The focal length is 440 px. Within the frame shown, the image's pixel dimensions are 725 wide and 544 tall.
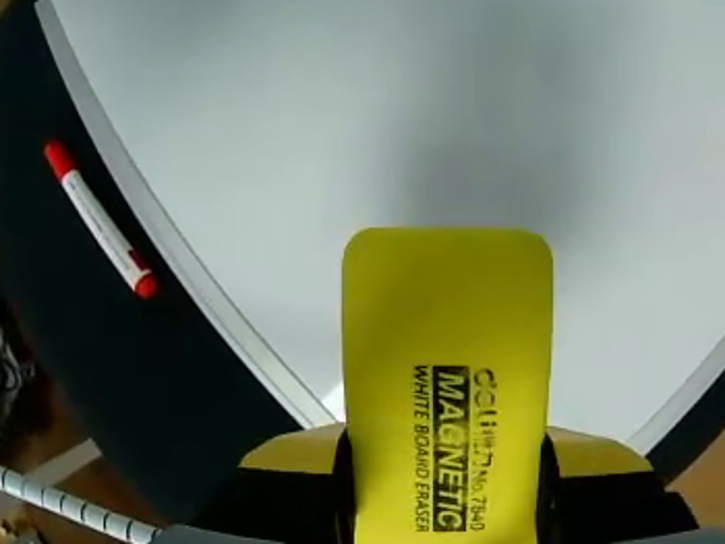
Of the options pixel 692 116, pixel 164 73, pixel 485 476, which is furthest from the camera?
pixel 164 73

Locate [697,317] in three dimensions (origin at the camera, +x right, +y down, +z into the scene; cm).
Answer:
(18.8, 3.0, 19.5)

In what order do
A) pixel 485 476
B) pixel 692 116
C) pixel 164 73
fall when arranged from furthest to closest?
pixel 164 73 > pixel 692 116 > pixel 485 476

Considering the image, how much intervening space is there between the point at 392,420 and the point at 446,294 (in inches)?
1.17

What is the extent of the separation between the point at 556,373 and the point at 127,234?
0.262 m

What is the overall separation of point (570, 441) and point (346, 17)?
0.231m

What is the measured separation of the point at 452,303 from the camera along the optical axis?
90 mm

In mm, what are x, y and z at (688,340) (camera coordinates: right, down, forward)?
(183, 43, 196)

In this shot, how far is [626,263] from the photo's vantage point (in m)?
0.200

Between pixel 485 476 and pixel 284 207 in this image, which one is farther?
pixel 284 207

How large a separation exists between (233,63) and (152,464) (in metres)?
0.260

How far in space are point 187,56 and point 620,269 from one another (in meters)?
0.282

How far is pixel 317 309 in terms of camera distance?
0.225 meters

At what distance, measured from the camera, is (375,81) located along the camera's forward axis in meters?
0.215

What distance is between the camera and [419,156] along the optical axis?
0.701 feet

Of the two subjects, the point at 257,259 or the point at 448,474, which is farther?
the point at 257,259

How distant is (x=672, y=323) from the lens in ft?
0.649

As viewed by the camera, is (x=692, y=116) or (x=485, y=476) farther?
(x=692, y=116)

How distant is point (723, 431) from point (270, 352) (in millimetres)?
292

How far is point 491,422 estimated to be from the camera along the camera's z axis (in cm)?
8.7

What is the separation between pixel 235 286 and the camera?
0.760ft

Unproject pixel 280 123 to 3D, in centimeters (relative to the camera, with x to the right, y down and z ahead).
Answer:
(-4.6, -7.9, 22.4)

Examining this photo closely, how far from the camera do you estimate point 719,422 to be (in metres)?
0.199
